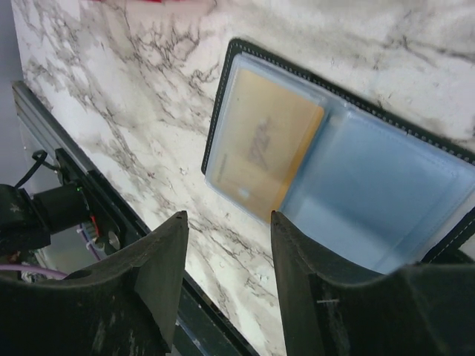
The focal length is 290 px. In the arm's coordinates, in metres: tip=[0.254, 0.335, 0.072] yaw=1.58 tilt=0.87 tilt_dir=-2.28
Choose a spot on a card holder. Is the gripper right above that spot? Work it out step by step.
Card holder: pixel (372, 185)
Spot straight below the gripper: (278, 192)
Gap right in the image ≈ 0.053 m
Gap up in the image ≈ 0.017 m
Image right, in the arm's axes = (cos(yaw), sin(yaw)) = (cos(1.58), sin(1.58)) = (-0.009, 1.000)
Image up, in the arm's axes = (-sin(yaw), cos(yaw)) = (-1.000, -0.009)
Move = gap right * image right + gap up * image up = 0.053 * (-0.009, 1.000) + 0.017 * (-1.000, -0.009) = (-0.017, 0.053) m
New position = tip + move = (0.254, 0.335) + (-0.017, 0.053) = (0.237, 0.388) m
Distance to move = sqrt((-0.017)^2 + 0.053^2) = 0.056 m
Lined up (within 0.02 m)? 0.056 >= 0.02, so no
